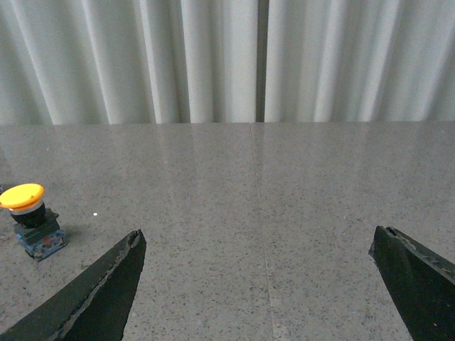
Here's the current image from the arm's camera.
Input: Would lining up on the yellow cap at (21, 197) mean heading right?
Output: no
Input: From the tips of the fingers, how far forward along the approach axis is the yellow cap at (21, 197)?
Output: Looking down the gripper's axis, the fingertips are behind the yellow cap at (21, 197) by 0.150 m.
